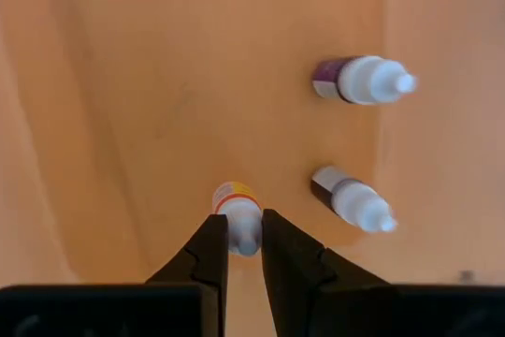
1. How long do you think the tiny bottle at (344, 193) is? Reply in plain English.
Probably 1.6 inches.
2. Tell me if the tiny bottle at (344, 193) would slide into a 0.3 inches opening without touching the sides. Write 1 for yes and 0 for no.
0
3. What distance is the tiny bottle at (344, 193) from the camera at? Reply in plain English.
Approximately 5.2 inches.
